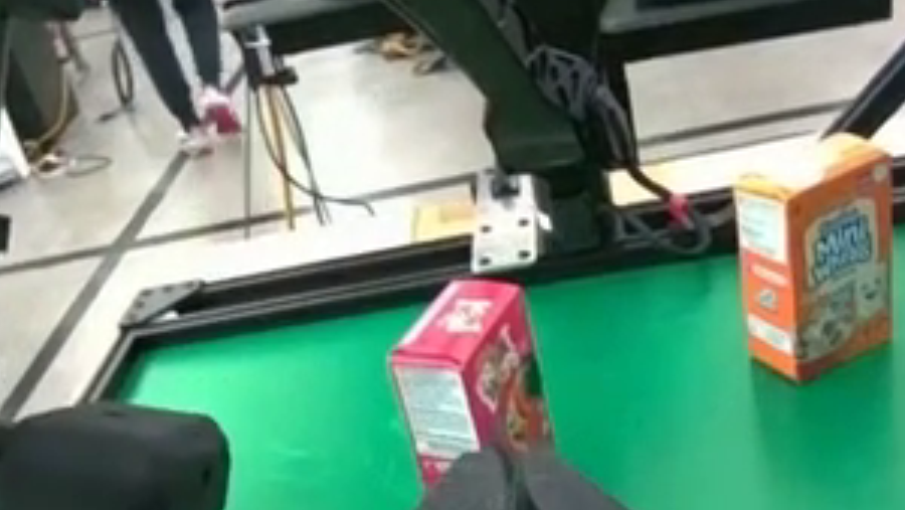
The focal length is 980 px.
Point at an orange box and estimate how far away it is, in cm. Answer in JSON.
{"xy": [816, 206], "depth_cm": 51.9}
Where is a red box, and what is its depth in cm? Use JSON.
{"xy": [466, 375], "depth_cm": 45.8}
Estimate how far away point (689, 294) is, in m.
0.676
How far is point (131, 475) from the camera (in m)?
0.209
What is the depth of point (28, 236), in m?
3.535
